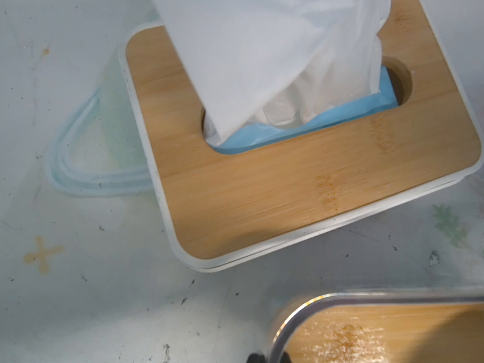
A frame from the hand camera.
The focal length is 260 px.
In this image, is the tall tissue sheet at pixel x=273, y=31 less than 20cm from the tips of the fingers? True or false?

True

